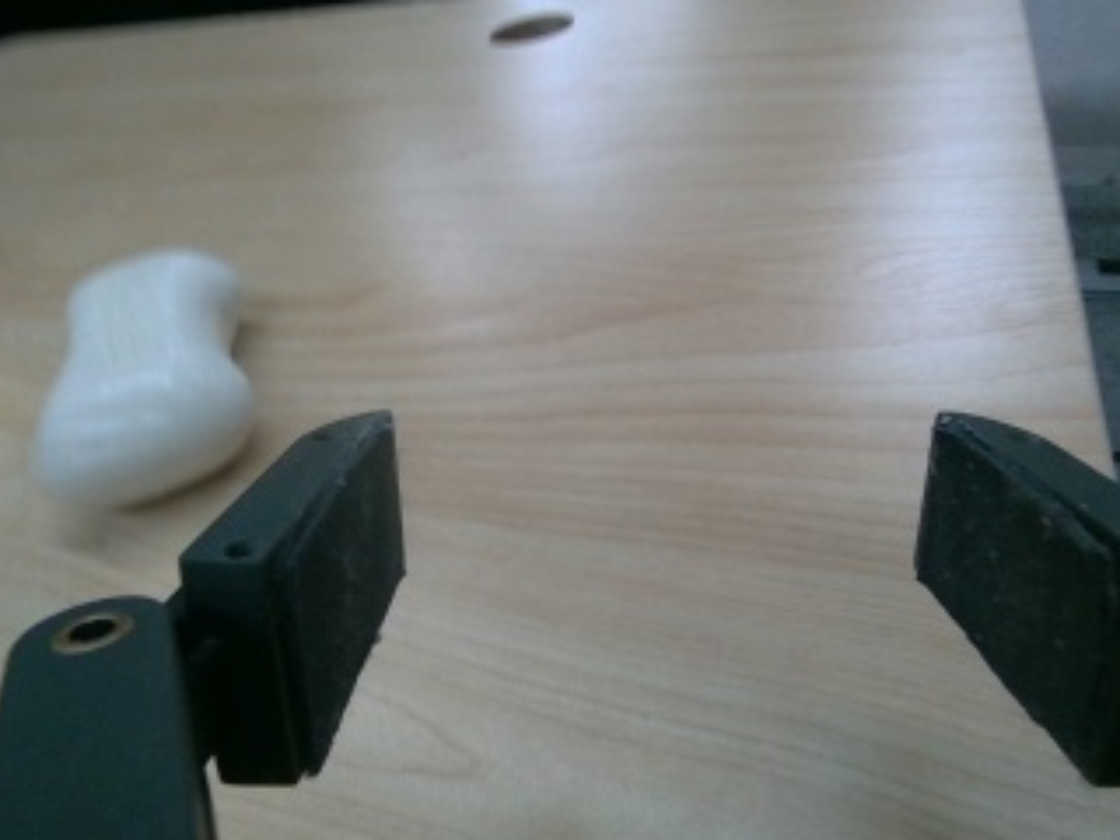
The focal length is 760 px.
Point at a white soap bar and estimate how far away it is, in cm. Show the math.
Position in the image: (145, 418)
Edges: (66, 359), (249, 405)
Apparent size = sqrt((249 - 66)^2 + (405 - 359)^2) = 189 px
Physical size: about 4.6 cm
Distance from the camera = focal length * physical size / apparent size = 760 * 4.6 / 189 = 18.5 cm
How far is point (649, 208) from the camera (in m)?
0.254
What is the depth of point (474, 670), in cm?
13.9
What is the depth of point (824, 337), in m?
0.192
